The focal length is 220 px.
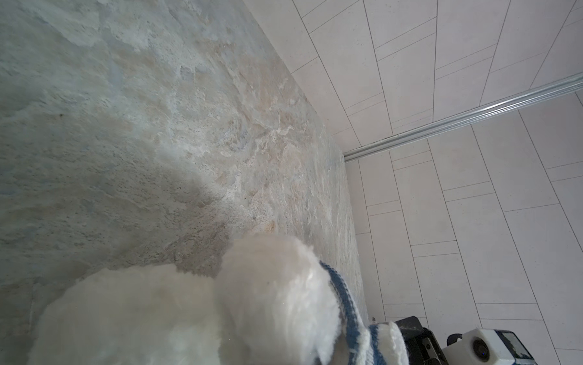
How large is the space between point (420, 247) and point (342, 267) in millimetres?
352

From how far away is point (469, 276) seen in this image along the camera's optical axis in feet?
2.177

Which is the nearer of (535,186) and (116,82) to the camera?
(116,82)

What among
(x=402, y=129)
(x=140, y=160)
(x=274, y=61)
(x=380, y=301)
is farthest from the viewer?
(x=402, y=129)

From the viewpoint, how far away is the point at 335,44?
21.80 inches

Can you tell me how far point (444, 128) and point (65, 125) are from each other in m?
0.985

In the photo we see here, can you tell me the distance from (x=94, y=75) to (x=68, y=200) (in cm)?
9.3

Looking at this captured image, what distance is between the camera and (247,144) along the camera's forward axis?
323 millimetres

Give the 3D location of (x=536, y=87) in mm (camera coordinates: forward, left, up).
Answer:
(703, -737, 263)

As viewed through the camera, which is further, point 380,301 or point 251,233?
point 380,301

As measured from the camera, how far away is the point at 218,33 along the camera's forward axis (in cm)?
32.7

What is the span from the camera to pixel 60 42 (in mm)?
153

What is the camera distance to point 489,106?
758 millimetres

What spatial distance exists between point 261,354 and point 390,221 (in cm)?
84.1

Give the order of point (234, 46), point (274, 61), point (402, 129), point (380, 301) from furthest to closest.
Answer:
point (402, 129) → point (380, 301) → point (274, 61) → point (234, 46)

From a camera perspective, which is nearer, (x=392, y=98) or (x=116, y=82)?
(x=116, y=82)

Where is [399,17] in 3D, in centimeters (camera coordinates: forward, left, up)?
(51.6, -23.7, 33.8)

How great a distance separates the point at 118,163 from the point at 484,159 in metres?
0.962

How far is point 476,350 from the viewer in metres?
0.232

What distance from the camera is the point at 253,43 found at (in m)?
0.421

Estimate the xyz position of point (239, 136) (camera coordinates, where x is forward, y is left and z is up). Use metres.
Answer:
(0.308, 0.075, 0.058)

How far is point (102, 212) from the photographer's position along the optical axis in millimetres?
146

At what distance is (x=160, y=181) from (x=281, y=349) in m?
0.174
